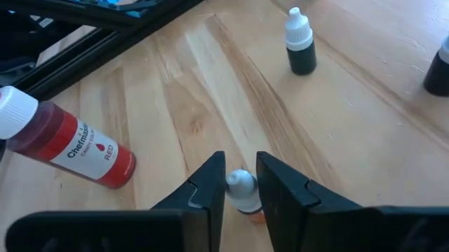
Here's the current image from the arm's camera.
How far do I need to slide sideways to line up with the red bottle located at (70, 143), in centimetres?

10.5 cm left

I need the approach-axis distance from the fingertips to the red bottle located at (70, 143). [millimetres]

32 mm

